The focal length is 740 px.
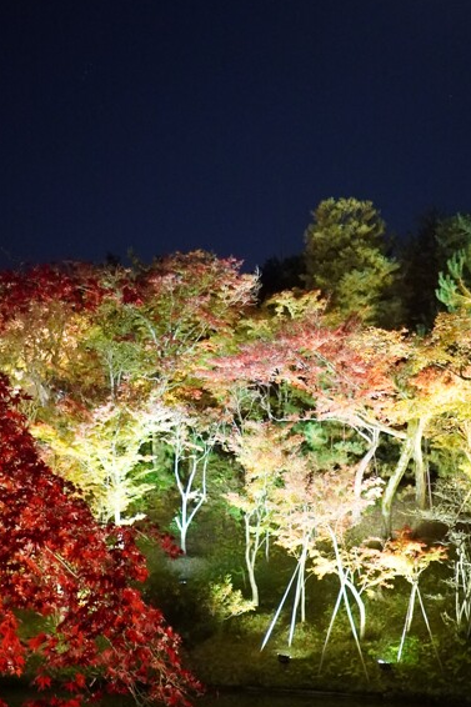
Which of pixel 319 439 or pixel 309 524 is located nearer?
pixel 309 524

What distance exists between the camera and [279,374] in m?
15.4

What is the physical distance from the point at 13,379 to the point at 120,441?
2404 millimetres

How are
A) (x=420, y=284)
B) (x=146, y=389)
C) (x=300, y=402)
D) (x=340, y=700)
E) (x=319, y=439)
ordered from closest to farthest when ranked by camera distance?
(x=340, y=700)
(x=146, y=389)
(x=319, y=439)
(x=300, y=402)
(x=420, y=284)

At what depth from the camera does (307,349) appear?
14.4 m

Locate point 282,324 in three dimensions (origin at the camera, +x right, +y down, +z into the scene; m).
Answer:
(1.11, -0.67, 17.33)

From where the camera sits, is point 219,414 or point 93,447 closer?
point 93,447

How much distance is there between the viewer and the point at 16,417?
732 centimetres

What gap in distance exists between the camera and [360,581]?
14170mm

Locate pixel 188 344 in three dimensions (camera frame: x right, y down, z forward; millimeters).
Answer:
(-932, -174, 14657)

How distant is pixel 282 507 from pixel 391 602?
2.85 metres

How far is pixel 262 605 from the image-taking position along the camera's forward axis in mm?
14577

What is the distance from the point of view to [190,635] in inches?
541

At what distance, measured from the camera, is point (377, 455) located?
1893 cm

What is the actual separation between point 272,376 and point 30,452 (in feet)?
29.5

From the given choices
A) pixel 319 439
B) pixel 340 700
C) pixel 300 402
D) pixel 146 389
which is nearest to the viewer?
pixel 340 700

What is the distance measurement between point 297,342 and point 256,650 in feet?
18.6

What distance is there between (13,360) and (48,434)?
1.70m

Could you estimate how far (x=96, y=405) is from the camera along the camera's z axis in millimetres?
13665

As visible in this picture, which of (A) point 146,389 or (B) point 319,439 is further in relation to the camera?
(B) point 319,439

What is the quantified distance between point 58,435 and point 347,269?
45.0ft

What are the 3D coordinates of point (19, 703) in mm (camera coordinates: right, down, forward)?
(-3384, 5495, 11605)

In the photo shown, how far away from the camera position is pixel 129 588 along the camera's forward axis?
22.1ft
